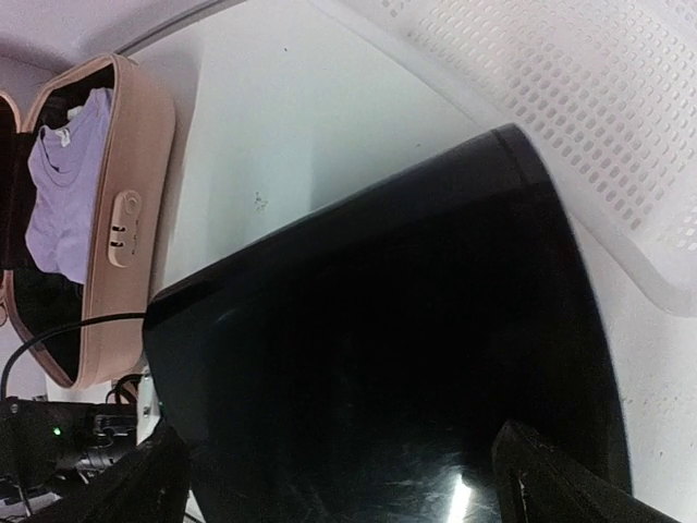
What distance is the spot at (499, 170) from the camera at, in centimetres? 10.6 centimeters
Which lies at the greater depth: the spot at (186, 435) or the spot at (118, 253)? the spot at (118, 253)
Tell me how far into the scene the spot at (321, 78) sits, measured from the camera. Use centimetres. 33.5 centimeters
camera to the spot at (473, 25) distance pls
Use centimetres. 26.7 centimeters
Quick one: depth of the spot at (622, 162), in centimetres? 21.9 centimeters
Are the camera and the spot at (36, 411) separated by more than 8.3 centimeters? yep
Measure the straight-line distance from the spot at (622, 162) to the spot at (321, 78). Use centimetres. 27.7 centimeters
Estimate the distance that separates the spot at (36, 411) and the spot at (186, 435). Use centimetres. 10.6 centimeters
